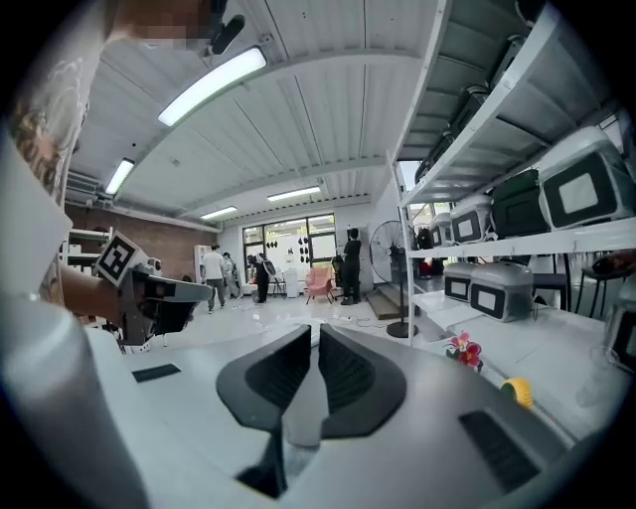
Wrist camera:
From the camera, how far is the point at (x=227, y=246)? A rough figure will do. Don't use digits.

Four hundred seventy-eight centimetres

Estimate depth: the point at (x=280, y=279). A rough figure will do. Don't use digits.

Four hundred fifty-four centimetres

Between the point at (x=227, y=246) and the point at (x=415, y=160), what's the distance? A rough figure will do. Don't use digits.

Five hundred fifty-four centimetres

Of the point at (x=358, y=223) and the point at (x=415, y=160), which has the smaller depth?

The point at (x=415, y=160)

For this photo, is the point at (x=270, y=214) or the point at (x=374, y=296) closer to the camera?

The point at (x=374, y=296)

